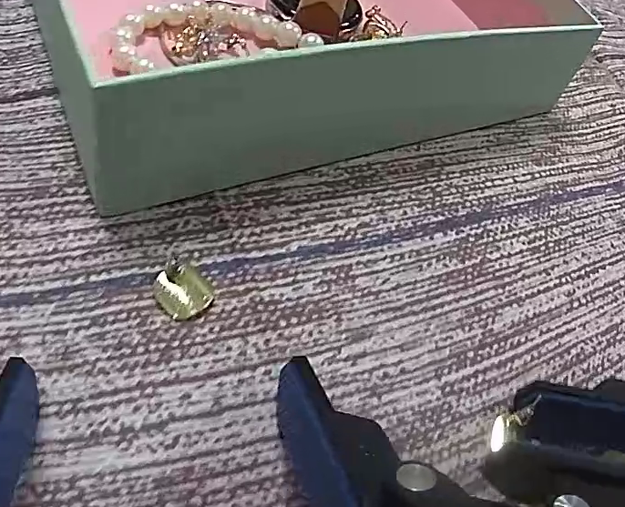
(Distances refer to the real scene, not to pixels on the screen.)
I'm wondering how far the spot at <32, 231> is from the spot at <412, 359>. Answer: 10.6 cm.
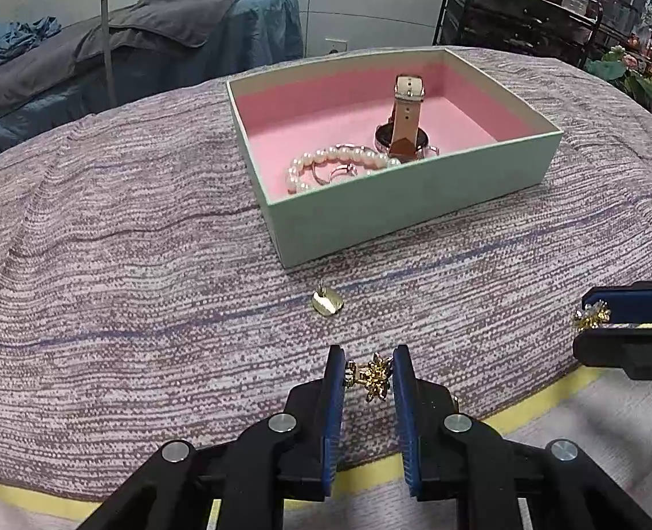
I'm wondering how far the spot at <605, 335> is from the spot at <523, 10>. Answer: 85.3 cm.
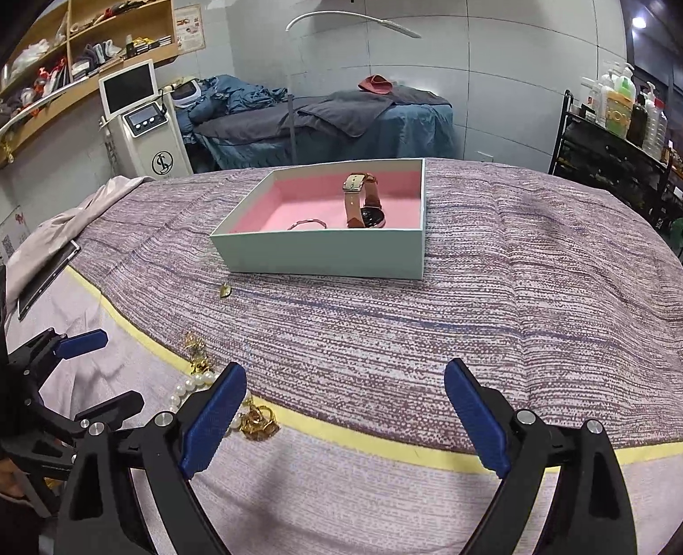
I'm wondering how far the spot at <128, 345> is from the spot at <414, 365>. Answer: 27.1 cm.
